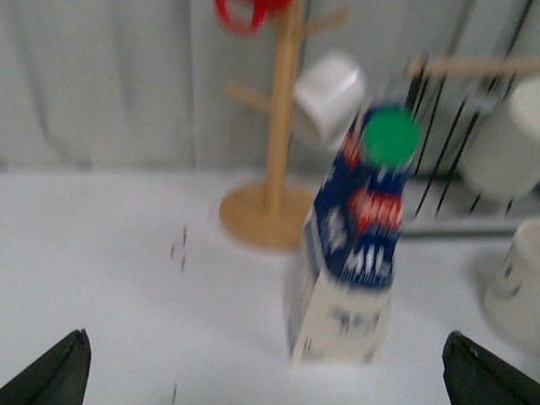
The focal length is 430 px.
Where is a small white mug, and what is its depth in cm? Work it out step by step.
Location: (525, 296)
Edges: (524, 221), (524, 347)
Size in pixels = 347 − 221 = 126 px
Actual size ≈ 10.7 cm
Depth = focal length × actual size ÷ size in pixels = 430 × 10.7 ÷ 126 = 36.5 cm
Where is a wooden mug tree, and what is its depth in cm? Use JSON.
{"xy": [264, 214], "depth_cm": 49.8}
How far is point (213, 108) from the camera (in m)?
0.512
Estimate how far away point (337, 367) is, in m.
0.357
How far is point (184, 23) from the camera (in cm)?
45.1
